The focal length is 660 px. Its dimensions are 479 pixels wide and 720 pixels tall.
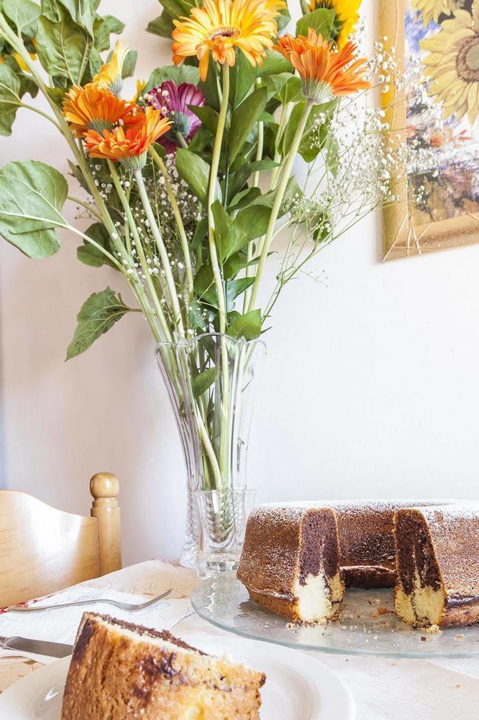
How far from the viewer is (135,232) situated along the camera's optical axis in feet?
3.56

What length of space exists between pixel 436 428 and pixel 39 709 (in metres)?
0.86

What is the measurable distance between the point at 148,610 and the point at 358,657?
10.6 inches

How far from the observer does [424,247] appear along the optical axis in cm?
116

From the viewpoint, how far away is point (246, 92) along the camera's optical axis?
3.68 ft

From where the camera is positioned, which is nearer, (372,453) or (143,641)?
(143,641)

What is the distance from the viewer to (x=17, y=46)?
1.11 metres

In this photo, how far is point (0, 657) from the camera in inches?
24.2

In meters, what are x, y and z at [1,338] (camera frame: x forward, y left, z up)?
(1.71, 0.62, 0.06)

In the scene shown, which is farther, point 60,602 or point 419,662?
point 60,602

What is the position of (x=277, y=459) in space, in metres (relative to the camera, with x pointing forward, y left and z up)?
(1.30, -0.08, -0.20)

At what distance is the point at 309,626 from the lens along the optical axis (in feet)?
2.18

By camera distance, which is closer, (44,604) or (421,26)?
(44,604)

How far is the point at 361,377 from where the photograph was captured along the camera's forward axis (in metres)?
1.23

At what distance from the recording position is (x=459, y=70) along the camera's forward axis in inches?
43.9

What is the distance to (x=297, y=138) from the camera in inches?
39.1

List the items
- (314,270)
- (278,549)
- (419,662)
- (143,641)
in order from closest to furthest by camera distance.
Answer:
(143,641) → (419,662) → (278,549) → (314,270)

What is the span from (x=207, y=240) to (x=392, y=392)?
430 millimetres

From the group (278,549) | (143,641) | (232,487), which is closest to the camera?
(143,641)

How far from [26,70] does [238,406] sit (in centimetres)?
72

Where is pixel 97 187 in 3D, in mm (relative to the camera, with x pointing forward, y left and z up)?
(1199, 257, 312)

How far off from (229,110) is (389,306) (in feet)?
1.46

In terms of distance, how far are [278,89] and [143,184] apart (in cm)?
30
